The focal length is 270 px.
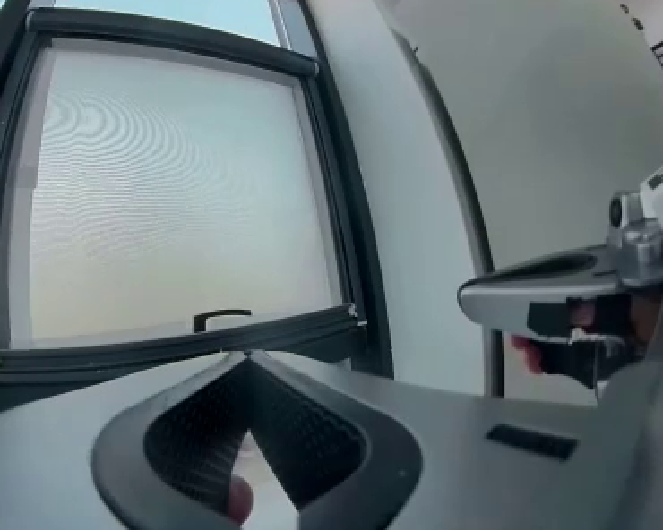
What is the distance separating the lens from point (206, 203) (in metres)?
0.57

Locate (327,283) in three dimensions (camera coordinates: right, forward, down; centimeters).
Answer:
(-1.2, 77.8, 5.3)

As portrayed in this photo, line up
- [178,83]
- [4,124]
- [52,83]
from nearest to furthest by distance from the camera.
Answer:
[4,124], [52,83], [178,83]

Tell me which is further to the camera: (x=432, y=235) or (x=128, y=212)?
(x=432, y=235)

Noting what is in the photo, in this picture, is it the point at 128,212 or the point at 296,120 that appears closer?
the point at 128,212

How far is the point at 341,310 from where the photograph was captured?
2.336 feet

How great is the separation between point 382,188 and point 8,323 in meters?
0.90

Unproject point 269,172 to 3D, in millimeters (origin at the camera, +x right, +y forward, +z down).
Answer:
(-161, 697, -253)

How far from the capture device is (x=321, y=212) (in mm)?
774

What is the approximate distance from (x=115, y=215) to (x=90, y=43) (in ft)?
1.51

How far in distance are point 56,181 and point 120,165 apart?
14.5cm

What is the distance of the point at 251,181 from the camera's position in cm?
65.6

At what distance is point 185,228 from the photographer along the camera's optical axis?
52.8cm

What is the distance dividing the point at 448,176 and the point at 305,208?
379mm

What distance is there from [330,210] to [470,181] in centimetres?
35.1

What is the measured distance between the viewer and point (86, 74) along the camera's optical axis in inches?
14.50

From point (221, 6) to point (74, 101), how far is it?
27.76 inches

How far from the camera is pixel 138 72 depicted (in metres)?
0.46

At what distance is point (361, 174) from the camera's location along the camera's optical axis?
76.1cm

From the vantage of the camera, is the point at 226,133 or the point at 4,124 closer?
the point at 4,124

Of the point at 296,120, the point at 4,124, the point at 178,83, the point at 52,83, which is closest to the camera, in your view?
the point at 4,124

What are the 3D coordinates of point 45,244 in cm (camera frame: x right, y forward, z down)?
(-52.6, 32.4, -2.1)

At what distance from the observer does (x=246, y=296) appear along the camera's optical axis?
0.61 meters
